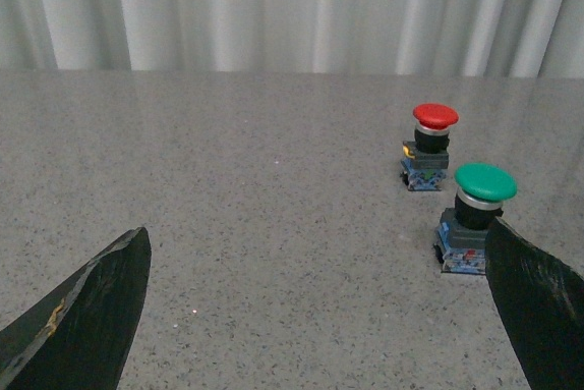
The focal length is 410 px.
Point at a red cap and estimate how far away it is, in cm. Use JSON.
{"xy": [434, 115], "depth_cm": 35.3}
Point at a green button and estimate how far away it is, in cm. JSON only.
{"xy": [489, 183], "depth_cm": 26.3}
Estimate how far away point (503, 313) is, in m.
0.092
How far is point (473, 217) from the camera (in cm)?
27.1
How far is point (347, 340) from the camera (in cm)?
24.6
